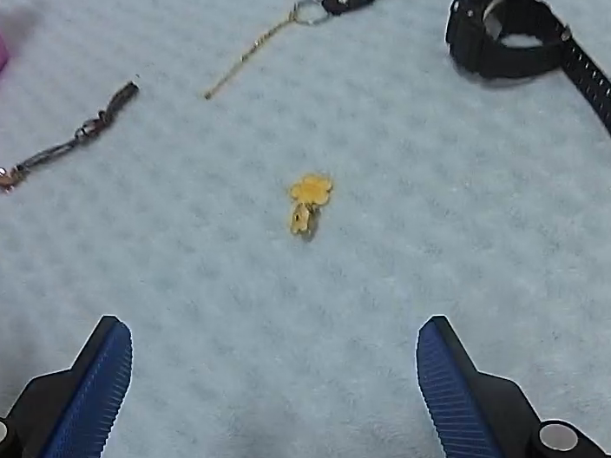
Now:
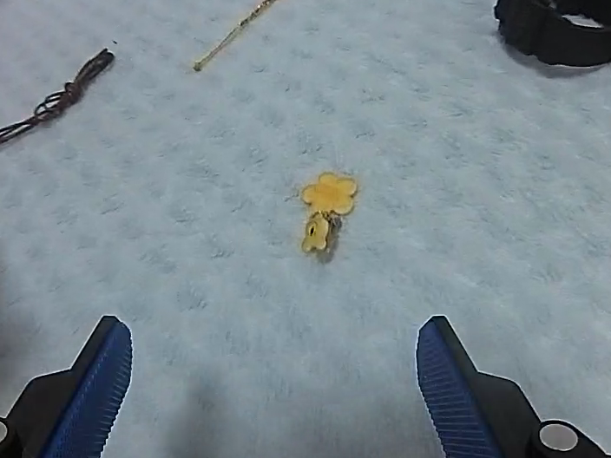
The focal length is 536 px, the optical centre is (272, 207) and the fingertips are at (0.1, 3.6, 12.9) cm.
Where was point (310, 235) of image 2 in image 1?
[296, 221]
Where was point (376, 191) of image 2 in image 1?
[347, 186]
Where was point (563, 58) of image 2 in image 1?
[502, 73]
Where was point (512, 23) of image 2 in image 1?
[459, 48]
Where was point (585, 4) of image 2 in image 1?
[529, 24]
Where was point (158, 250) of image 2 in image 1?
[181, 238]
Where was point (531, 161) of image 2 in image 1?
[471, 158]
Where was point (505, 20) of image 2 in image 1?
[454, 45]
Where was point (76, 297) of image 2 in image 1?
[118, 283]
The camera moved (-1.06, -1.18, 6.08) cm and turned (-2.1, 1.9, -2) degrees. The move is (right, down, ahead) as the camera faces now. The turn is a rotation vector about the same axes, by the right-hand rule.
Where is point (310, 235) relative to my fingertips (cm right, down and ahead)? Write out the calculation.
In image 1: (296, 221)
Lens distortion: small
With the camera's turn undone = (296, 221) rotated by (2.1, -1.9, 2) degrees = (278, 202)
Shift in y = 202 − 235 = -33 px
Pixels from centre = 202 − 207 = -5 px
Depth = (focal length × move down − pixels from centre × move ahead) / shift = (536 × (-1.18) − (-5) × 6.08) / (-33) = (-632.48 − (-30.4)) / (-33) = -602.08 / (-33) = 18.2 cm
Right of the camera = (x − centre x) × depth / focal length = (310 − 272) × 18.2 / 536 = 1.3 cm
Down from the camera = (y − centre y) × depth / focal length = (235 − 207) × 18.2 / 536 = 1.0 cm
From the fingertips = (right, down, depth) − fingertips = (1.3, 1.0, 18.2) − (0.1, 3.6, 12.9) = (1.2, -2.6, 5.3) cm
If I closed now, would that point be between the fingertips? no
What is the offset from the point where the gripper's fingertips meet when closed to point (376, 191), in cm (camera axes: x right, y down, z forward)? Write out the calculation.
In image 1: (347, 186)
Lens distortion: small
With the camera's turn undone = (347, 186) rotated by (2.1, -1.9, 2) degrees = (330, 169)
Shift in x = 330 − 376 = -46 px
Pixels from centre = 330 − 272 = 58 px
Depth = (focal length × move right − pixels from centre × move ahead) / shift = (536 × (-1.06) − 58 × 6.08) / (-46) = (-568.16 − 352.64) / (-46) = -920.8 / (-46) = 20.0 cm
Right of the camera = (x − centre x) × depth / focal length = (376 − 272) × 20.0 / 536 = 3.9 cm
Down from the camera = (y − centre y) × depth / focal length = (191 − 207) × 20.0 / 536 = -0.6 cm
From the fingertips = (right, down, depth) − fingertips = (3.9, -0.6, 20.0) − (0.1, 3.6, 12.9) = (3.8, -4.2, 7.1) cm
If I closed now, would that point be between the fingertips? no
